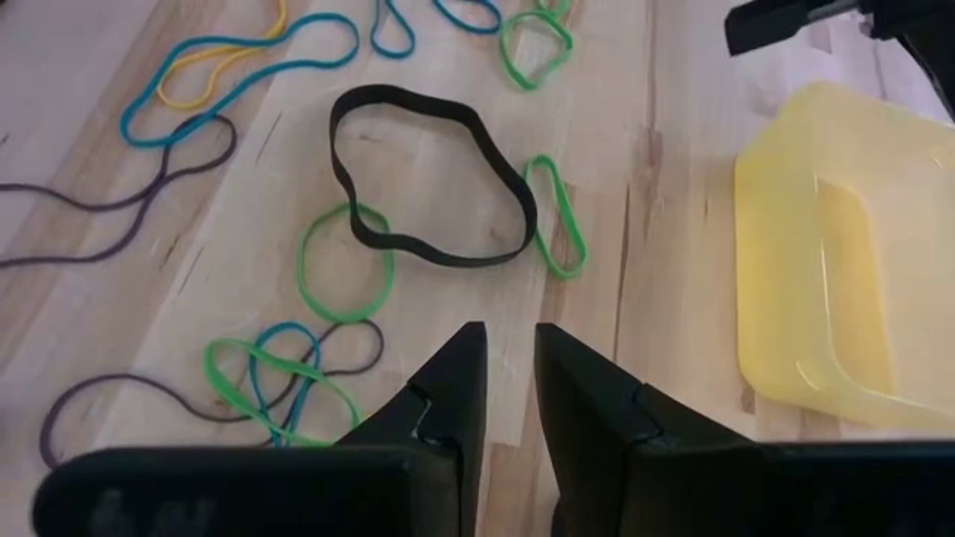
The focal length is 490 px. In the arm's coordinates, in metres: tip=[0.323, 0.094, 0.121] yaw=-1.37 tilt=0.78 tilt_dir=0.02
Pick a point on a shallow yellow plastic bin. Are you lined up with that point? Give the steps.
Shallow yellow plastic bin: at (846, 169)
Where the gripper would land if lowered vertically: (450, 415)
Gap right in the image ≈ 0.273 m
Gap up in the image ≈ 0.168 m
Image right, in the arm's axes = (cos(yaw), sin(yaw)) = (cos(-1.37), sin(-1.37)) = (0.199, -0.980)
Image up, in the arm's axes = (-sin(yaw), cos(yaw)) = (0.980, 0.199)
Move = gap right × image right + gap up × image up = 0.273 × (0.199, -0.980) + 0.168 × (0.980, 0.199) = (0.219, -0.234) m
Target = tip + move = (0.323, 0.094) + (0.219, -0.234) = (0.542, -0.140) m
Length of the move = √(0.219² + (-0.234)²) = 0.320 m
Lined up (within 0.02 m)? 0.320 ≥ 0.02, so no
